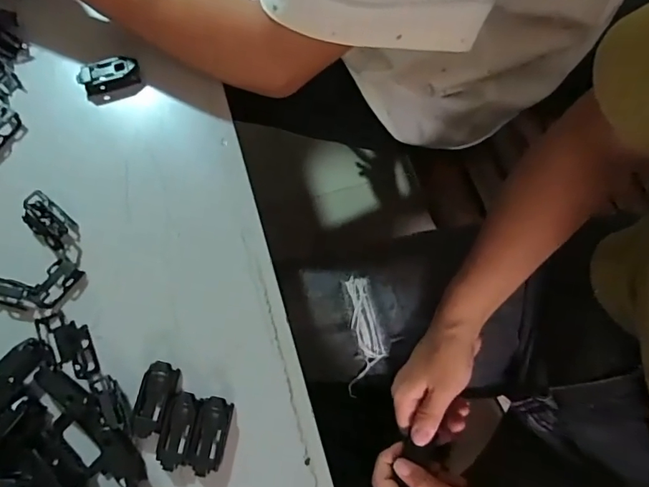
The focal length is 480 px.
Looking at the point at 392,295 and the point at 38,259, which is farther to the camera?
the point at 392,295

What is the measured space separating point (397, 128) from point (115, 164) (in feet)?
1.03

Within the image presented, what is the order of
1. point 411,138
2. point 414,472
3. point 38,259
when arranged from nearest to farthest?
point 38,259, point 414,472, point 411,138

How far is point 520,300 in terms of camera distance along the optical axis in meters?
0.47

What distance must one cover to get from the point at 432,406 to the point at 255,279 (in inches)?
7.59

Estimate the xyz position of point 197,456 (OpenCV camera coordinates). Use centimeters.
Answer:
(-8.4, 14.1, 30.1)

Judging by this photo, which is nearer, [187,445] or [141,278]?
[187,445]

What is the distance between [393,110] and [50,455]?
45.5 cm

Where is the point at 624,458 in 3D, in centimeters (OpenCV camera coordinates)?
(23.9, 17.2, 38.8)

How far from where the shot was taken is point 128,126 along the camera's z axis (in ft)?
1.28

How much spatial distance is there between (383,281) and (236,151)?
0.18 metres

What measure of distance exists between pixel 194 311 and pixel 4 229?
166mm

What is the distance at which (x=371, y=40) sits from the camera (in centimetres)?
33.8

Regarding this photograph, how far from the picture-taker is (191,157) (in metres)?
0.38

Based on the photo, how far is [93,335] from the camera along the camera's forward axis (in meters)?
0.33

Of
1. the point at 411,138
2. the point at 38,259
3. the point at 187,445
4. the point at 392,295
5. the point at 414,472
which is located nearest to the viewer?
the point at 187,445

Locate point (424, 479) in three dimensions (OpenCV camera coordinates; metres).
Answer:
(0.085, 0.201, 0.398)

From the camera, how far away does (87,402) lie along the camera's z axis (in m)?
0.31

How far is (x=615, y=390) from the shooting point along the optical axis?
37.7cm

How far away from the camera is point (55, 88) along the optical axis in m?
0.40

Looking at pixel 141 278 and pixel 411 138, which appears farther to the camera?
pixel 411 138

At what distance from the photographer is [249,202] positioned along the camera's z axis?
37.5 centimetres

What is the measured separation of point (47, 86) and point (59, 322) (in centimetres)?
20.7
